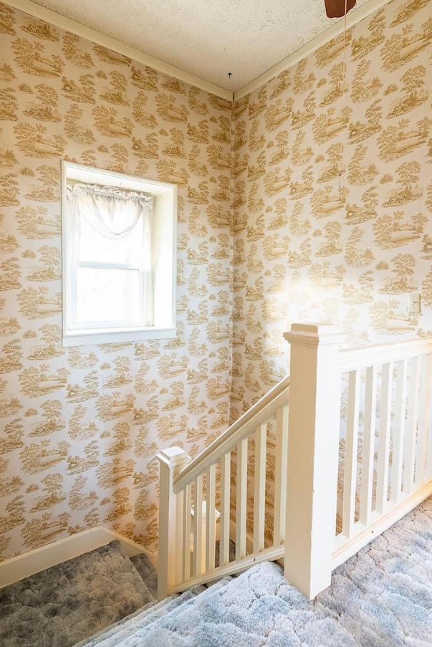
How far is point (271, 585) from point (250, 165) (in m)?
2.98

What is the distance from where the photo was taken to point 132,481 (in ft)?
9.46

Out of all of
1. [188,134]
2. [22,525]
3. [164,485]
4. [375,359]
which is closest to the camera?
[375,359]

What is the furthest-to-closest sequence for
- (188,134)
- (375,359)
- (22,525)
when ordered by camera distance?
(188,134) > (22,525) > (375,359)

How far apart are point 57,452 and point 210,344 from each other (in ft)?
4.84

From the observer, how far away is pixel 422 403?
1673 millimetres

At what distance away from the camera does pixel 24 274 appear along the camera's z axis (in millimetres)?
2293

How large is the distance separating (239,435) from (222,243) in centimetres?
216

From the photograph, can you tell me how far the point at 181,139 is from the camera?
2.93 meters

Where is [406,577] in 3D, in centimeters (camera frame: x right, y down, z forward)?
(65, 86, 122)

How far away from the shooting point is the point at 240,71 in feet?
9.32

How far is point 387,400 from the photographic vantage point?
139 centimetres

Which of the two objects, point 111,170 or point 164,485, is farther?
point 111,170

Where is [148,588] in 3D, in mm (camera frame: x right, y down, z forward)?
(-491, 1932, 2640)

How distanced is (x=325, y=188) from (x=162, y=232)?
1.36 meters

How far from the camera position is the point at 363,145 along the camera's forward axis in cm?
222

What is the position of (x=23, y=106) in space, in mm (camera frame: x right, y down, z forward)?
(-1209, -1364, 2218)

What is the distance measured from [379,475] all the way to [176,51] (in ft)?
9.88

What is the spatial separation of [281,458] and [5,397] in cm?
187

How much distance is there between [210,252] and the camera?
3.19m

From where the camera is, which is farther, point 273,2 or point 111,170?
point 111,170

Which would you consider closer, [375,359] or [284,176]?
[375,359]

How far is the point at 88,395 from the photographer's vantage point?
8.59 ft
